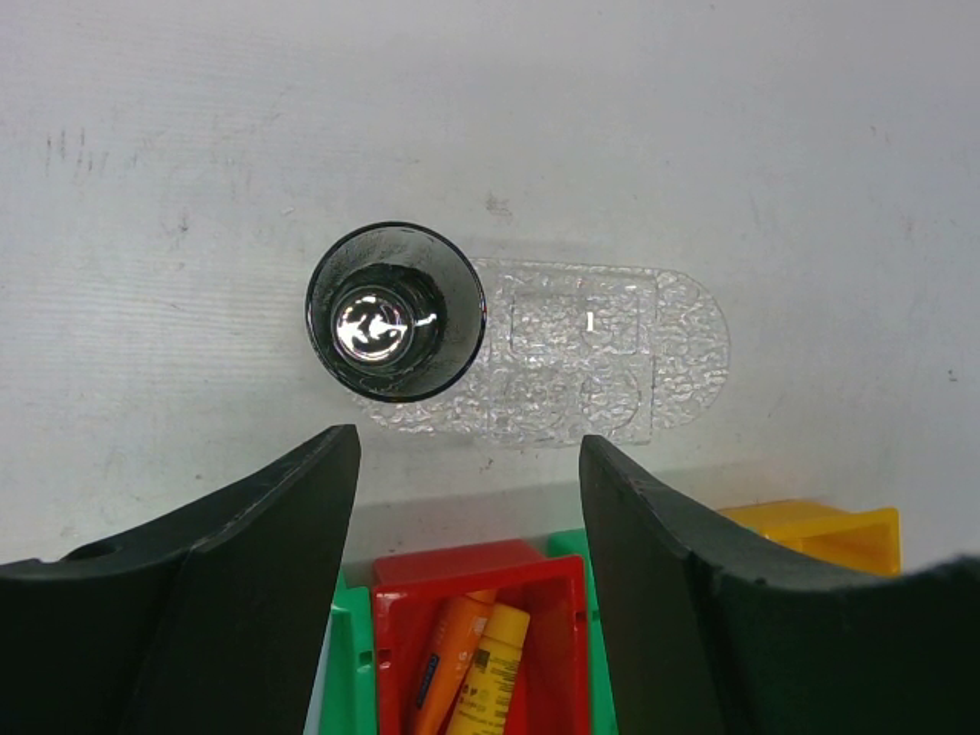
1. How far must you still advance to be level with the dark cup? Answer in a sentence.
Along where the gripper points, the separation between its tips and the dark cup is 6.8 in.
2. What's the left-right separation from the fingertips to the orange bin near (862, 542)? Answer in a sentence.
The left/right gap between the gripper fingers and the orange bin near (862, 542) measures 10.8 in right.
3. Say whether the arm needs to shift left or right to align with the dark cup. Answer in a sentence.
Relative to the end effector, the dark cup falls on the left.
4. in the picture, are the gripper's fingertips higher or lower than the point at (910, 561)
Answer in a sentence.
In the picture, the gripper's fingertips appear higher than the point at (910, 561).
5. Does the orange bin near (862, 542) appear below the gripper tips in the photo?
Yes.
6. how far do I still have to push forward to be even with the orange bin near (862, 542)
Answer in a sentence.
The along-axis distance from the fingertips to the orange bin near (862, 542) works out to 4.0 in.
